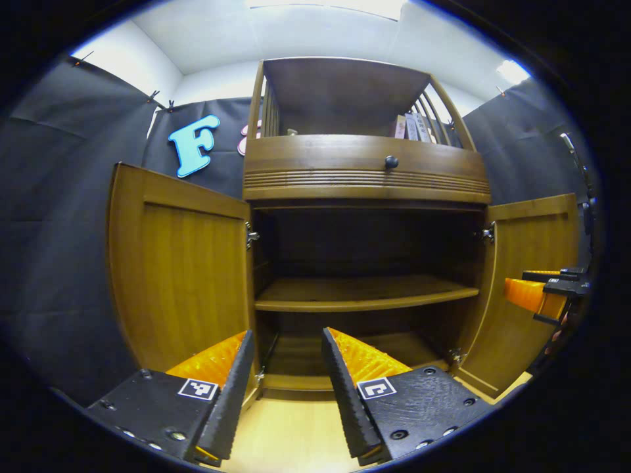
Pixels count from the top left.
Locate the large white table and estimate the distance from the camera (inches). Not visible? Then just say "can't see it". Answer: can't see it
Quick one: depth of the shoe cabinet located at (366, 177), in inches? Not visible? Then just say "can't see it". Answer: 14.1
